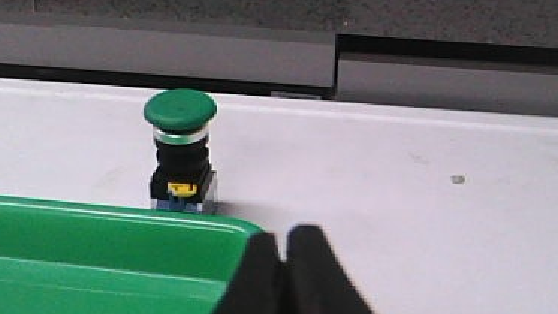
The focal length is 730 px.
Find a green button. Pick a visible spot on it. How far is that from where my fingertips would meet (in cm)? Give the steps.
Where the fingertips would meet: at (296, 286), depth ≈ 11.7 cm
Green button: at (178, 109), depth ≈ 38.7 cm
Ahead = object depth − fingertip depth = 38.7 − 11.7 = 27.0 cm
Right of the fingertips ≈ -5.5 cm
Down from the fingertips ≈ -1.8 cm
Total distance = √(ahead² + right² + down²) = √(27.0² + (-5.5)² + (-1.8)²) = 27.6 cm
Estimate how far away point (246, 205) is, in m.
0.44
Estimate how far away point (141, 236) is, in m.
0.38
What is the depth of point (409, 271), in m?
0.39
